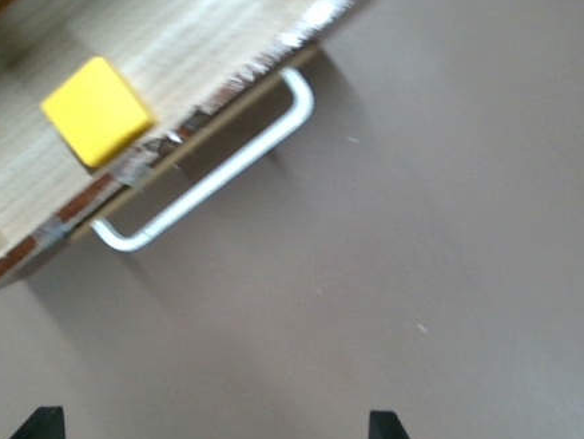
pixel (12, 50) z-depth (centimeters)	34.9
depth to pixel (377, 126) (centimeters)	48.8
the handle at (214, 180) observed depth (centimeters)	33.7
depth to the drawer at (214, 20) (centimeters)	35.4
